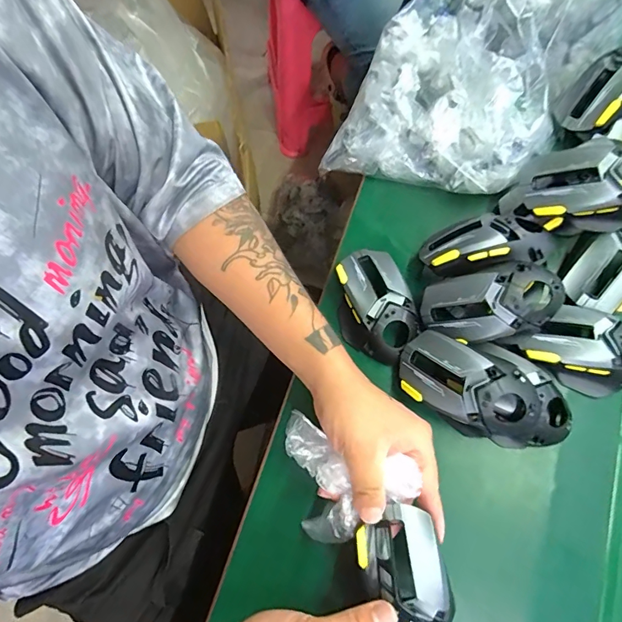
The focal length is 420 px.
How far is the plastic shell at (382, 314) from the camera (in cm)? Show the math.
Edges: (355, 251), (394, 365)
True span ≈ 12.2 cm
Span in pixels = √((394 − 355)² + (365 − 251)²) = 120 px
Depth = focal length × true span ÷ span in pixels = 420 × 12.2 ÷ 120 = 42.7 cm
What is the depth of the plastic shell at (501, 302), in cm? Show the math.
Edges: (421, 322), (563, 285)
True span ≈ 13.3 cm
Span in pixels = √((563 − 421)² + (322 − 285)²) = 147 px
Depth = focal length × true span ÷ span in pixels = 420 × 13.3 ÷ 147 = 38.0 cm
